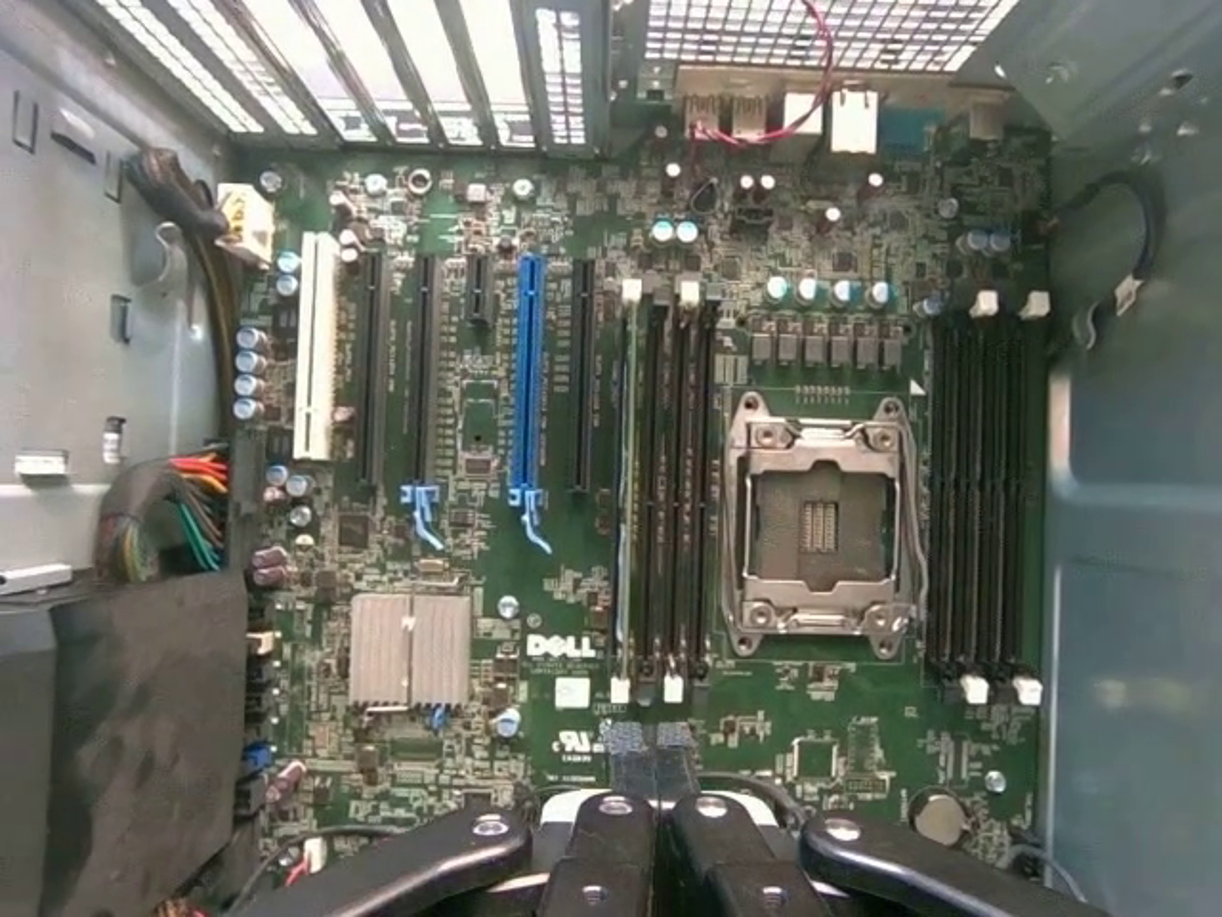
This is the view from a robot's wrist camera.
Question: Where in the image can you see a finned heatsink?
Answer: x=411, y=652

